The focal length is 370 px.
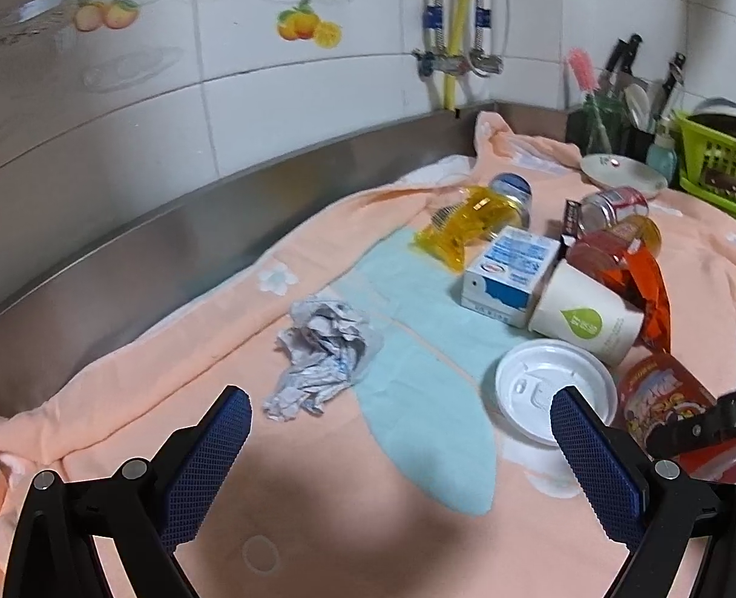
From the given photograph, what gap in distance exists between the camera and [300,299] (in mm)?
363

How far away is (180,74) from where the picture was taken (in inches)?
10.81

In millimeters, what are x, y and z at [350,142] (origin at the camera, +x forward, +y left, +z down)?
(453, 26, -201)

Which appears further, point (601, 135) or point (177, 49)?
point (601, 135)

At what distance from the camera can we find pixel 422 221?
48.8 centimetres

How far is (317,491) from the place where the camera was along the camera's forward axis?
0.213 metres

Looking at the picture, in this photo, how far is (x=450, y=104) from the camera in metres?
0.599

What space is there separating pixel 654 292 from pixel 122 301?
0.456 metres

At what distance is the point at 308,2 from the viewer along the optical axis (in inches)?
13.09

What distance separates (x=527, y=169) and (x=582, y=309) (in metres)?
0.491

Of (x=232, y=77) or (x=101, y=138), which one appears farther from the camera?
(x=232, y=77)

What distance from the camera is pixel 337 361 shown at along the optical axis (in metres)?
0.253

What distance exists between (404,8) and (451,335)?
19.19 inches

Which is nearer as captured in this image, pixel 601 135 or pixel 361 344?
pixel 361 344

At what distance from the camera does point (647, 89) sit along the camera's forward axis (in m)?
0.609

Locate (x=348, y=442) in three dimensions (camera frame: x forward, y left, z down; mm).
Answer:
(242, 15, 98)

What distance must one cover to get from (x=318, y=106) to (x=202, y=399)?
35.5 centimetres

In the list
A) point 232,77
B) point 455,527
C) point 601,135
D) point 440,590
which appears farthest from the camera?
point 601,135

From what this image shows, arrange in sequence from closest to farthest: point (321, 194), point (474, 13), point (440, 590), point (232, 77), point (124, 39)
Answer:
point (440, 590)
point (124, 39)
point (232, 77)
point (321, 194)
point (474, 13)

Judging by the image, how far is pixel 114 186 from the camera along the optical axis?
0.274 m

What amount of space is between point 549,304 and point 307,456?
206mm

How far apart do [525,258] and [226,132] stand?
32.9 cm

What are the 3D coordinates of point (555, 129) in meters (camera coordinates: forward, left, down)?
(0.645, -0.384, -0.352)
